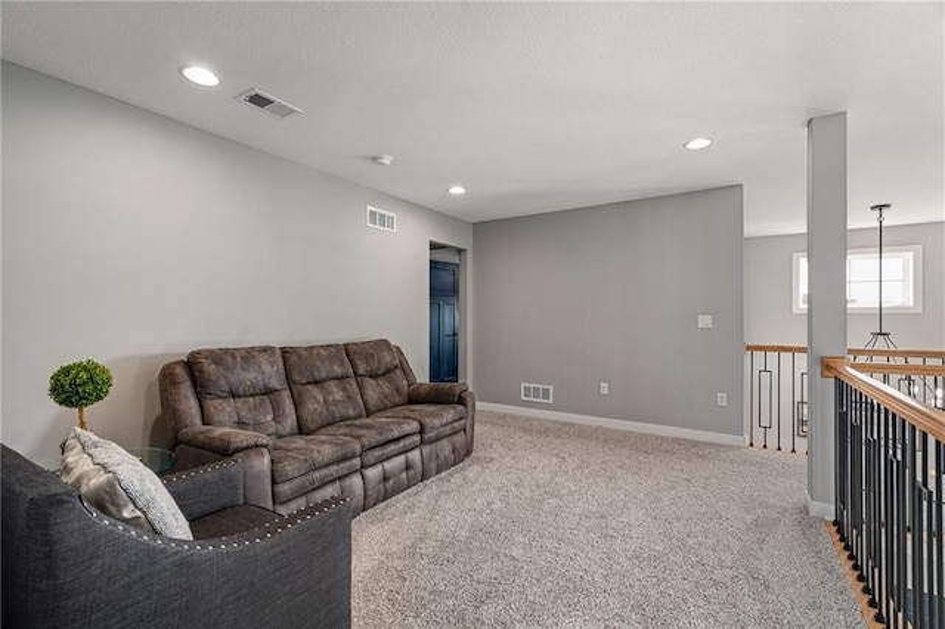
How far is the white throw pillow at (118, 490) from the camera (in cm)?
119.0
